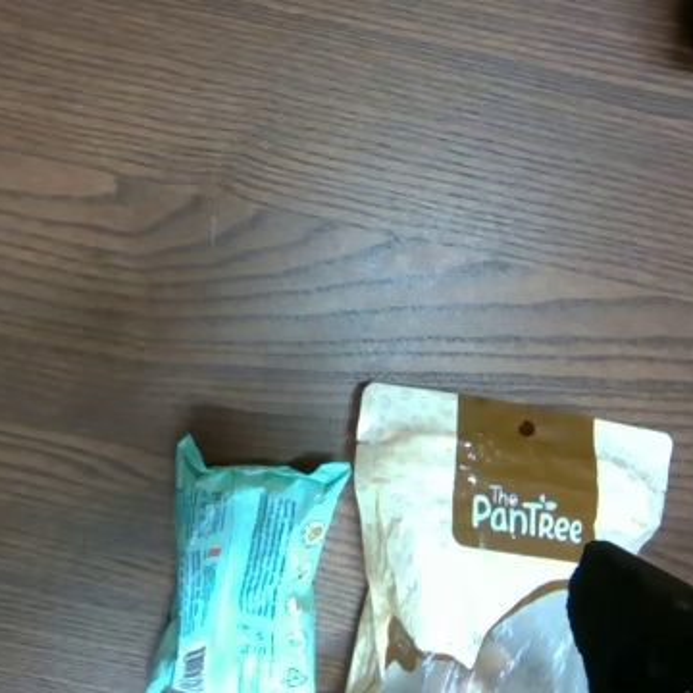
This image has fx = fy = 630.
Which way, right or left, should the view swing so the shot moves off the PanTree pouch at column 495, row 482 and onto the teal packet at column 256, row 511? left
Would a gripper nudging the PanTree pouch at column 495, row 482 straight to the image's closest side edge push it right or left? right
